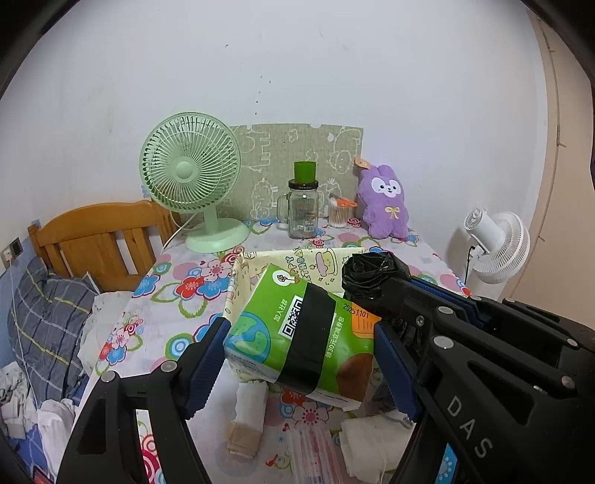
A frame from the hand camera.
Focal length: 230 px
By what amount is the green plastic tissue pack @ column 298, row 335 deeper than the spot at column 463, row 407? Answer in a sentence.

Relative to the spot at column 463, row 407, the green plastic tissue pack @ column 298, row 335 is further back by 6.8 cm.

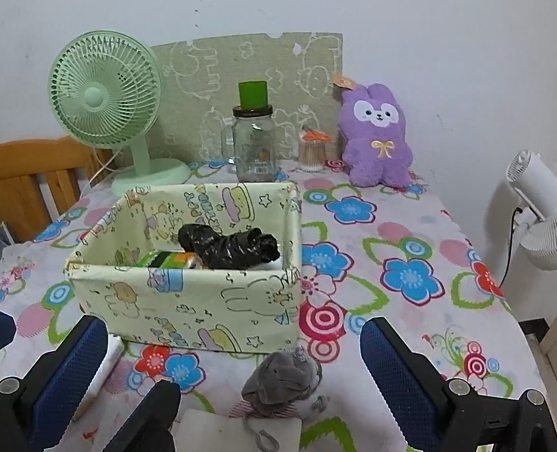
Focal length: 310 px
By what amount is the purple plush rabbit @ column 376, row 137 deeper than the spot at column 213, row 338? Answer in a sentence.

Relative to the spot at column 213, row 338, the purple plush rabbit @ column 376, row 137 is further back by 29.7 cm.

